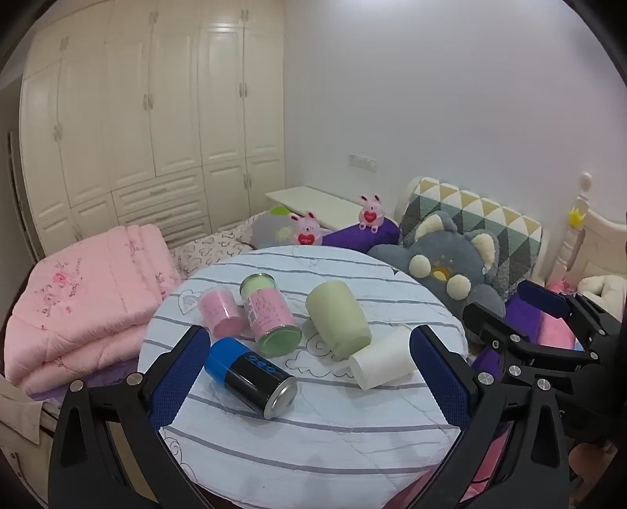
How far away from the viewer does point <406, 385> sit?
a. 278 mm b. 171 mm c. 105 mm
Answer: a.
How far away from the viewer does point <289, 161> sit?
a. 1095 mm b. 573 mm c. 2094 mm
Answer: c.
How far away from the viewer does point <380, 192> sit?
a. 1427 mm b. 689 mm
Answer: a.
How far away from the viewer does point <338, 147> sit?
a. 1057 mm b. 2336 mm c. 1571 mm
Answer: c.
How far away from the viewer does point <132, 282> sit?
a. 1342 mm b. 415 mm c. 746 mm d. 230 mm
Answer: c.
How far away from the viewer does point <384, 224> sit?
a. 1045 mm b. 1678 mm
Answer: a.
